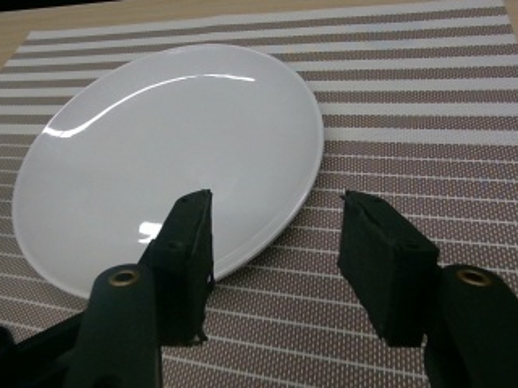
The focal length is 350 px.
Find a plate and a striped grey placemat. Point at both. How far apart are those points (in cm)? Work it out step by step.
Plate: pixel (198, 120), depth ≈ 24.9 cm
Striped grey placemat: pixel (410, 68), depth ≈ 24.6 cm
Offset across the image ≈ 15.4 cm
Depth offset = 24.9 - 24.6 = 0.3 cm
Straight-line distance = √(offset across the image² + depth offset²) = √(15.4² + 0.3²) = 15.4 cm
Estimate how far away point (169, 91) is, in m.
0.272
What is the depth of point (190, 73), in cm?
27.5
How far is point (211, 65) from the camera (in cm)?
27.0
